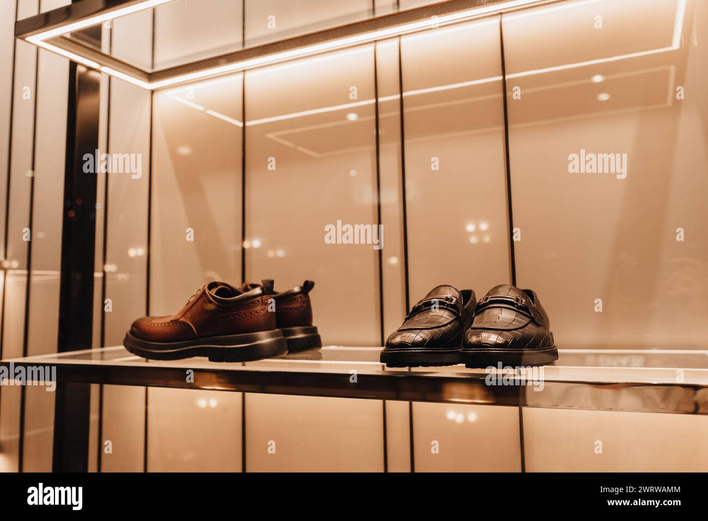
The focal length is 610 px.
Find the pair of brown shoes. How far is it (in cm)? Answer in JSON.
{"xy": [229, 325], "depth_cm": 117.4}
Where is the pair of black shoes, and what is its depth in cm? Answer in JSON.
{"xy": [473, 331], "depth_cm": 95.5}
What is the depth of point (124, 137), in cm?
171.6
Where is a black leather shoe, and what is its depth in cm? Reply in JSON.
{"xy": [509, 331], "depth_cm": 94.1}
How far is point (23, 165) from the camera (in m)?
1.673
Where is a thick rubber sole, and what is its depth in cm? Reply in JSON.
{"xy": [212, 346], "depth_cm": 117.5}
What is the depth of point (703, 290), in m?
1.185
